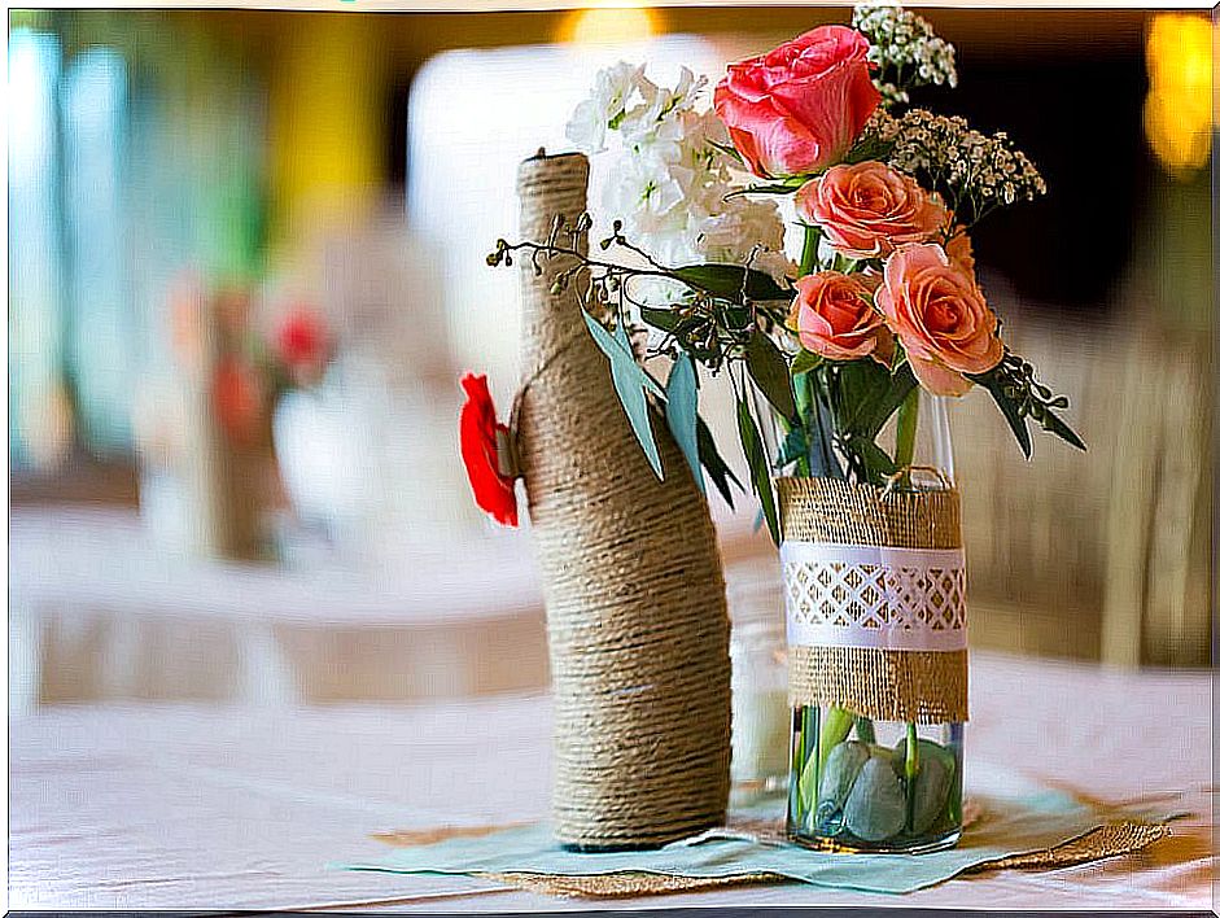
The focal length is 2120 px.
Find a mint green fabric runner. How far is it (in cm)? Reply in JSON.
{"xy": [721, 856], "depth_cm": 91.2}
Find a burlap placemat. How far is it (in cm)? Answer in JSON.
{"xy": [665, 886], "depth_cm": 88.5}
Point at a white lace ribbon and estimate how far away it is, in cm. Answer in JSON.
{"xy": [874, 597], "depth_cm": 90.1}
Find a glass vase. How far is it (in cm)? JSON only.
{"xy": [877, 647], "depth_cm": 90.1}
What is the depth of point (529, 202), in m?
0.957
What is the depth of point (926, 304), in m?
0.861
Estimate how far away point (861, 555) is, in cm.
90.2
